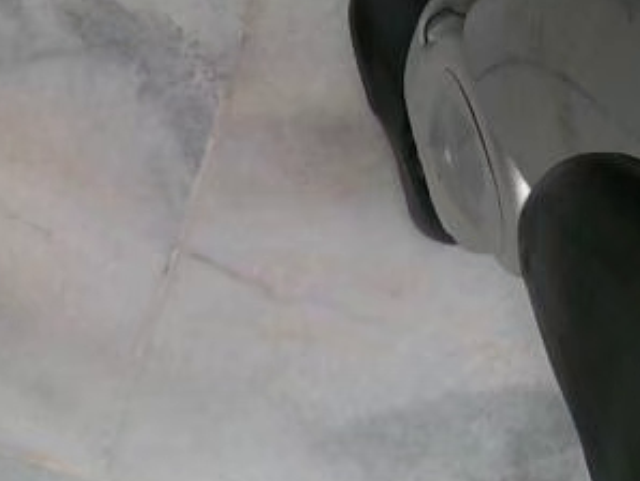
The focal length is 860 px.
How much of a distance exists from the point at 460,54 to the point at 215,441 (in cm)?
41.8

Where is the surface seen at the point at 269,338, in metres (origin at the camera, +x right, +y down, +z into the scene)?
(-0.037, 0.069, 0.615)

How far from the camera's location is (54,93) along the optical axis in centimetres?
56.3

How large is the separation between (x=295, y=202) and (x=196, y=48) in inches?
4.92

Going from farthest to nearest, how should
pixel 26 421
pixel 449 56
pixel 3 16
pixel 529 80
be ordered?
pixel 26 421 > pixel 3 16 > pixel 449 56 > pixel 529 80

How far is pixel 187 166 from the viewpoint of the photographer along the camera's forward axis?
1.916ft

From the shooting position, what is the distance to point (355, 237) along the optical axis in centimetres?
60.2

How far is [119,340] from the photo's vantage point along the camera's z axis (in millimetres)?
607

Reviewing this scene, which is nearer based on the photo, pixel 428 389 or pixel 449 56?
pixel 449 56

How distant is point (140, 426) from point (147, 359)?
51 millimetres

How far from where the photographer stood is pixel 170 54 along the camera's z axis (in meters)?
0.56

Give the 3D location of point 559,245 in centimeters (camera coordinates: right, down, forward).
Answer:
(2.5, 0.0, 9.8)

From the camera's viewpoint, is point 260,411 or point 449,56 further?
point 260,411

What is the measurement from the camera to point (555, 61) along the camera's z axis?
174mm

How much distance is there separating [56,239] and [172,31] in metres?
0.17

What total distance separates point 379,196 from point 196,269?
13.6 cm

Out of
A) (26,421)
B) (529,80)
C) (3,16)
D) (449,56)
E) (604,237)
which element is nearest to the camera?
(604,237)

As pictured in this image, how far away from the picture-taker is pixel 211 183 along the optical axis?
588 millimetres

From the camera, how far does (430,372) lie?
2.062 feet

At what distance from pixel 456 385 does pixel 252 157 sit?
0.709 feet

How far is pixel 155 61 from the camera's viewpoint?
565mm

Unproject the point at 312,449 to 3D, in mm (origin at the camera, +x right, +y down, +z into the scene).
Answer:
(-7, 151, 635)

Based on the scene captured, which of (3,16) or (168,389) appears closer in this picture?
(3,16)
